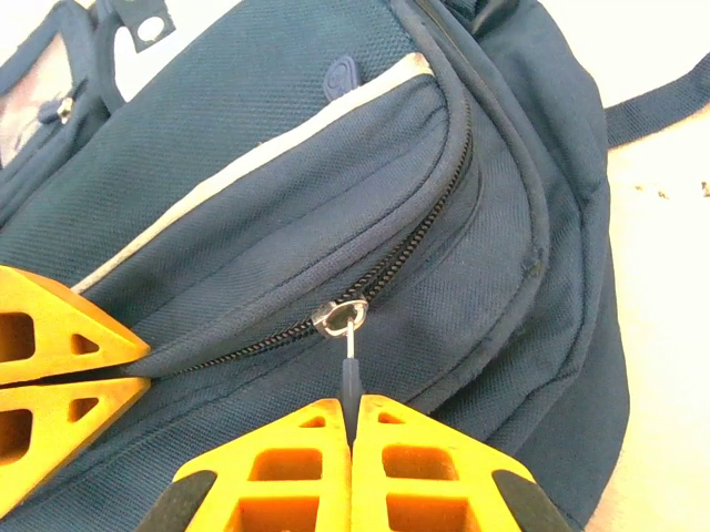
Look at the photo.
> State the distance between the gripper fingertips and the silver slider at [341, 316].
0.030 m
